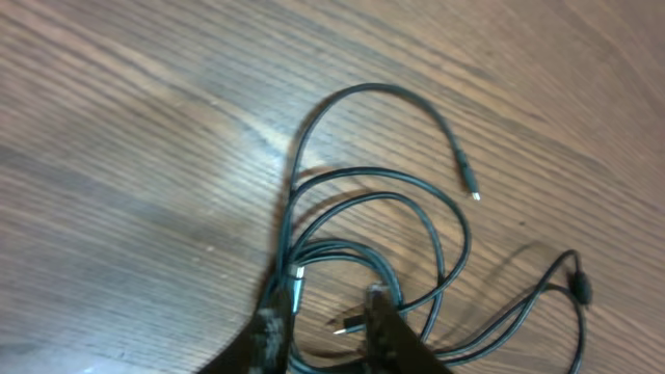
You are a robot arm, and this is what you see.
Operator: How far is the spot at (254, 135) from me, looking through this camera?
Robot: About 209 mm
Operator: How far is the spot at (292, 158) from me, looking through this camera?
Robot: About 219 mm
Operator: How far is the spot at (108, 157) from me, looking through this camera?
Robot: About 184 mm
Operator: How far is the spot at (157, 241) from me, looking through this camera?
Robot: About 196 mm
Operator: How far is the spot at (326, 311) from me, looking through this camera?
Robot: About 236 mm
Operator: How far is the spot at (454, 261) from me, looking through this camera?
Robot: About 270 mm
